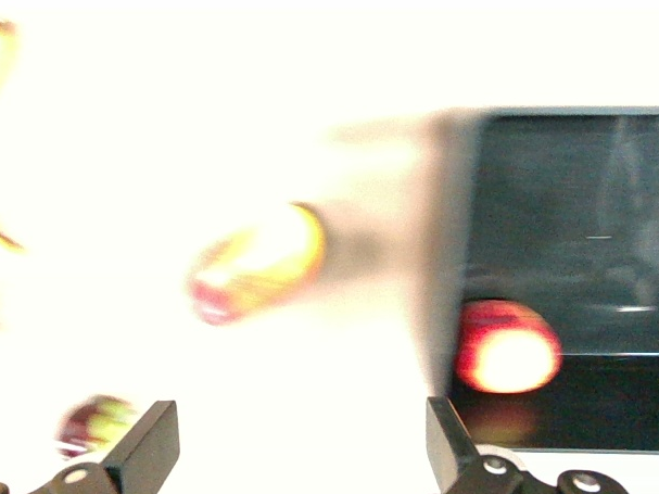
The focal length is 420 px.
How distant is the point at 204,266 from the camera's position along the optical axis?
1.023 ft

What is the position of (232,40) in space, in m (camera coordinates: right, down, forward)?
(-0.066, -0.141, 0.287)

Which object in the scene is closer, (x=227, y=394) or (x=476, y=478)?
(x=476, y=478)

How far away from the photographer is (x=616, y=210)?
32.6cm

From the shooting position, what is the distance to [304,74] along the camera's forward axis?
0.967 feet

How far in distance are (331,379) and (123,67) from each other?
1.037 ft

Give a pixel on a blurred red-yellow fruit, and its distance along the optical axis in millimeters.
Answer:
[257,264], 303 millimeters

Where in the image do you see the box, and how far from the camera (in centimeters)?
(587, 201), 32.4 centimeters

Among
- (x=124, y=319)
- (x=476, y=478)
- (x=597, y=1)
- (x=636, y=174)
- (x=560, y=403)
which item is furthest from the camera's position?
(x=124, y=319)

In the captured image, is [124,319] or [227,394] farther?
[227,394]

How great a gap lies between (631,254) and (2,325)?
56.5 cm

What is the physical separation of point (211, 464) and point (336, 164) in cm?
36.5

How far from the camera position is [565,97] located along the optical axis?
294 mm

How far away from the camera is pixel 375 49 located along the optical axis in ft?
0.939

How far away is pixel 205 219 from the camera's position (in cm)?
34.3

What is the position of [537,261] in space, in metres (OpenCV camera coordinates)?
(0.173, 0.012, 0.347)

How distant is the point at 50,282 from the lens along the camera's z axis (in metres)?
0.375

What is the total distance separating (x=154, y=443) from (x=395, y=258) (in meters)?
0.253

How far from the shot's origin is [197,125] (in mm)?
312
